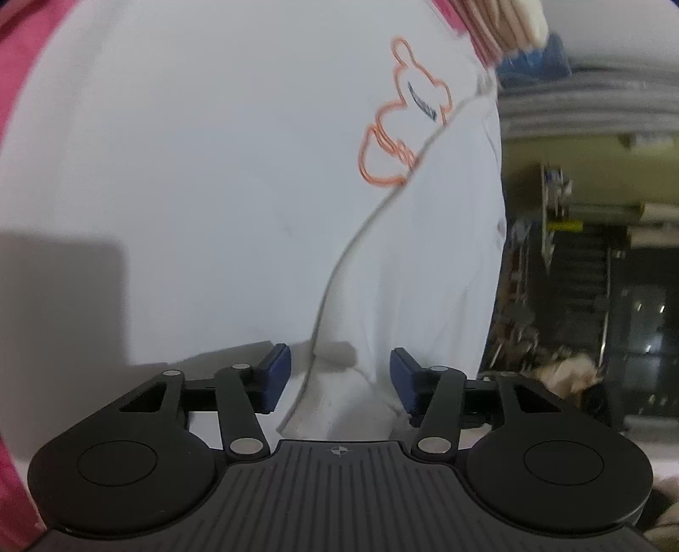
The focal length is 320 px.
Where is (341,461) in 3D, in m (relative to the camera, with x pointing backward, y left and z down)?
(-0.056, -0.001, 0.036)

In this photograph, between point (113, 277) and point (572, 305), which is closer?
point (113, 277)

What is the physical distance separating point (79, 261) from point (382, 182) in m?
0.18

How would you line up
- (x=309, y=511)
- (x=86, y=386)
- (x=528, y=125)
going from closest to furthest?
(x=309, y=511) < (x=86, y=386) < (x=528, y=125)

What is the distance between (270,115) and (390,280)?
13.5cm

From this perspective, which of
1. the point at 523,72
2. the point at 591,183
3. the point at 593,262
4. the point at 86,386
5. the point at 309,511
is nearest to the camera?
the point at 309,511

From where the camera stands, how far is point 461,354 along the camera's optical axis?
0.34 metres

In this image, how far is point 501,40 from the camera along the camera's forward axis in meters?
0.40

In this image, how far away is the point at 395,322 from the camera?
0.23m

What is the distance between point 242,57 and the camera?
0.12 metres

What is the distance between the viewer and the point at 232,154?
127 millimetres

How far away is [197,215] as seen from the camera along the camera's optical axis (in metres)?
0.12

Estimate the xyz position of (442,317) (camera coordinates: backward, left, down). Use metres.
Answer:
(-0.290, -0.098, 0.036)

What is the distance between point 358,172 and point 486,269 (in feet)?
0.86

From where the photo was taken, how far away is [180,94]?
103 mm

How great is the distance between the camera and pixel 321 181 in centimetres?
17.0

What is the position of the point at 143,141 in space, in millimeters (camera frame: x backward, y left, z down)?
(-95, 74, -52)

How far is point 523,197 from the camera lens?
1.86 m

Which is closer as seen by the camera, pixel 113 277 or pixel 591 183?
pixel 113 277

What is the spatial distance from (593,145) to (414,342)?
174.0 centimetres

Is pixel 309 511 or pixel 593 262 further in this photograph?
pixel 593 262

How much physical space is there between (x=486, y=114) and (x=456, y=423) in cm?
41.7

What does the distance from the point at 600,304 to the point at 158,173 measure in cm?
305.7
